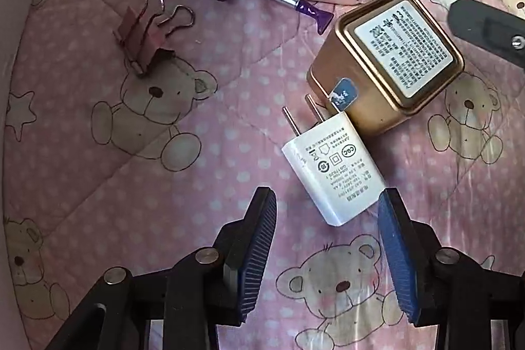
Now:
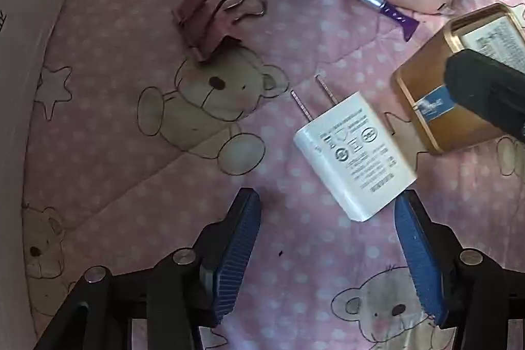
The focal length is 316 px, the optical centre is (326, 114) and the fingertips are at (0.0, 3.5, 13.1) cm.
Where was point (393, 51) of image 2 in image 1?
[313, 44]
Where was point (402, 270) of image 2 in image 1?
[340, 248]
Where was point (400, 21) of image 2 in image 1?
[314, 16]
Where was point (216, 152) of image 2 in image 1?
[158, 153]
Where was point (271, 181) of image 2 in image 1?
[209, 173]
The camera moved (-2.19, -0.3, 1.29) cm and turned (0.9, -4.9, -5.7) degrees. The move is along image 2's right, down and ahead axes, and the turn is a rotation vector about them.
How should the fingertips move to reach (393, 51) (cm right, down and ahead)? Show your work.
In image 1: (313, 44)
Lens distortion: small
Without the rotation = (313, 44) rotated by (-0.9, 4.9, 5.7) degrees = (347, 50)
Disparity in x = 347 - 393 = -46 px
Pixels from centre = 347 - 326 = 21 px
Depth = (focal length × move right - pixels from centre × move ahead) / disparity = (316 × (-2.19) - 21 × 1.29) / (-46) = (-692.04 - 27.09) / (-46) = -719.13 / (-46) = 15.6 cm
Right of the camera = (x - centre x) × depth / focal length = (393 - 326) × 15.6 / 316 = 3.3 cm
Down from the camera = (y - centre y) × depth / focal length = (51 - 114) × 15.6 / 316 = -3.1 cm
From the fingertips = (right, down, depth) - fingertips = (3.3, -3.1, 15.6) - (0.0, 3.5, 13.1) = (3.3, -6.6, 2.5) cm
Between the fingers? no
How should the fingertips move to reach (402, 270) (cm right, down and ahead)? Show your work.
In image 1: (340, 248)
Lens distortion: too large to triangulate
Depth by eye ≈ 12.6 cm
Right of the camera ≈ 3.4 cm
Down from the camera ≈ 7.0 cm
From the fingertips = (right, down, depth) - fingertips = (3.4, 7.0, 12.6) - (0.0, 3.5, 13.1) = (3.4, 3.5, -0.5) cm
Between the fingers? no
